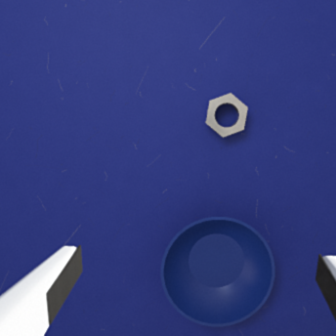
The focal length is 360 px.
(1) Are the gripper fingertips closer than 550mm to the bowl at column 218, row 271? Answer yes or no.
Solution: yes
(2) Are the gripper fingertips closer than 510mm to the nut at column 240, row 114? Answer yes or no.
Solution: yes
